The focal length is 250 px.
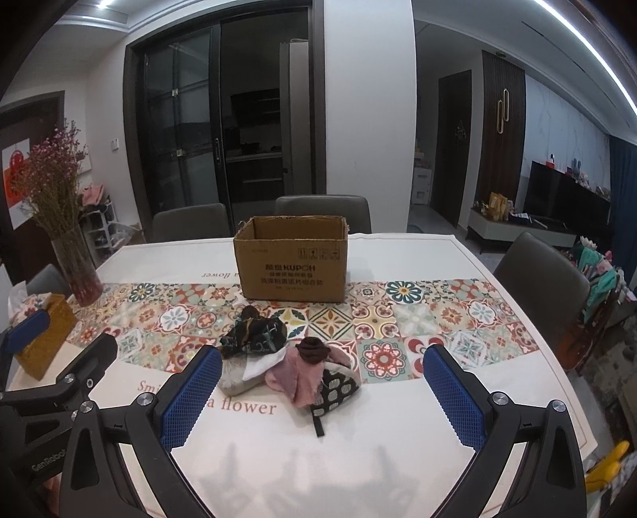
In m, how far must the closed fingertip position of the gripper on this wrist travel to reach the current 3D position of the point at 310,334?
0.346

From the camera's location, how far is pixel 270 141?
3311 mm

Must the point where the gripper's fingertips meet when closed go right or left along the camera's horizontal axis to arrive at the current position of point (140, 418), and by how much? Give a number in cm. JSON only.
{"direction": "left", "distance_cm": 6.0}

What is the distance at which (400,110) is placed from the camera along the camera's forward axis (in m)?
1.254

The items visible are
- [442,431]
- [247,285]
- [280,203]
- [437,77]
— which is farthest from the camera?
[437,77]

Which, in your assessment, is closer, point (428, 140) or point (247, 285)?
point (247, 285)

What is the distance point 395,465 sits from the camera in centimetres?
24.9

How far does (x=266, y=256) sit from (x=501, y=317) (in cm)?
56.1

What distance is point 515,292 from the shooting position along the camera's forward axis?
59.6 cm

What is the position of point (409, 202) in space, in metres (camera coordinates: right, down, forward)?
(0.612, -0.505, 1.601)

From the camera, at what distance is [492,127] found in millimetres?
1795

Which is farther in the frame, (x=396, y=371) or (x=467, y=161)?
(x=467, y=161)

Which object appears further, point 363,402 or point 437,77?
point 437,77

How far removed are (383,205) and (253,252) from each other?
1.342 metres

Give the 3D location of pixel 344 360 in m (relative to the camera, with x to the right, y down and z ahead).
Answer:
(0.033, 0.131, 0.360)

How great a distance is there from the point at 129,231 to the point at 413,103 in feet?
7.616

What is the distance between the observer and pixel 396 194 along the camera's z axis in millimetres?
1572

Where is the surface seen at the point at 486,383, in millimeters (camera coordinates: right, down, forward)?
(294, 196, 337)

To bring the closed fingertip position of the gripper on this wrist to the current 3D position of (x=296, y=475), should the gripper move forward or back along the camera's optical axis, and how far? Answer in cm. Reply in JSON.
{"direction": "forward", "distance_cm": 11.4}

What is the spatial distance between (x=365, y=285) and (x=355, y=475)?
43.3 centimetres

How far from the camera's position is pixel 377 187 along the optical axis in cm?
155.2

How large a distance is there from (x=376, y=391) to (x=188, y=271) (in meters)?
0.617

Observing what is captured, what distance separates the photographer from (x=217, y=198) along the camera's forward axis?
5.584ft

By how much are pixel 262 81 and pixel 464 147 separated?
2.901 m

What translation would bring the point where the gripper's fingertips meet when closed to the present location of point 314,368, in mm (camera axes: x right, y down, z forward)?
(-11, 81, 164)

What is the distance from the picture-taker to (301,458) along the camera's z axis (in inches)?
10.45

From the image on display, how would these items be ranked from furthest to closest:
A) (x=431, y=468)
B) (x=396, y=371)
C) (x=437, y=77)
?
(x=437, y=77) > (x=396, y=371) > (x=431, y=468)
